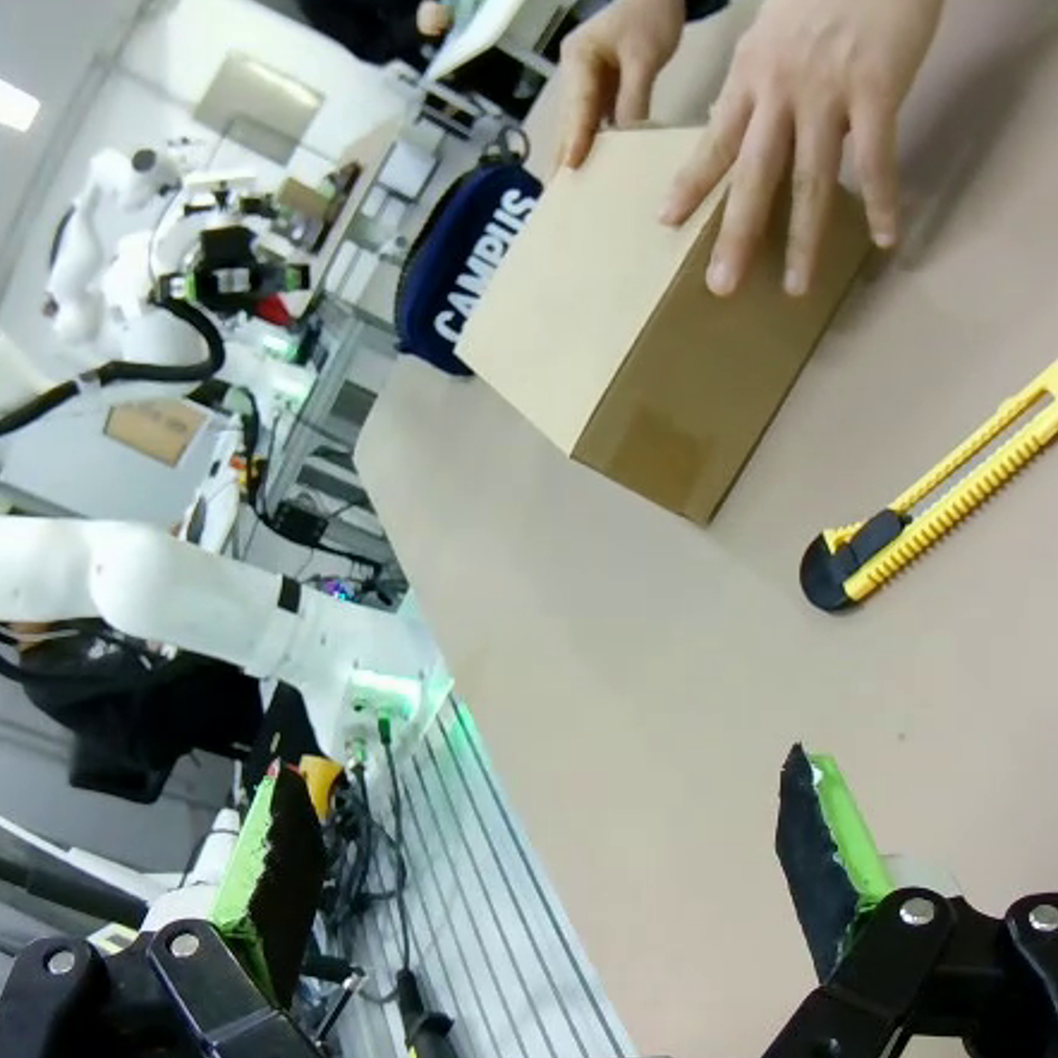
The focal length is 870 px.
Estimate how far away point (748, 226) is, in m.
0.357
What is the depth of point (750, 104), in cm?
34.6
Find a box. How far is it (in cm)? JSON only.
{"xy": [657, 381], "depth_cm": 40.0}
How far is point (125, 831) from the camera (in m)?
3.620
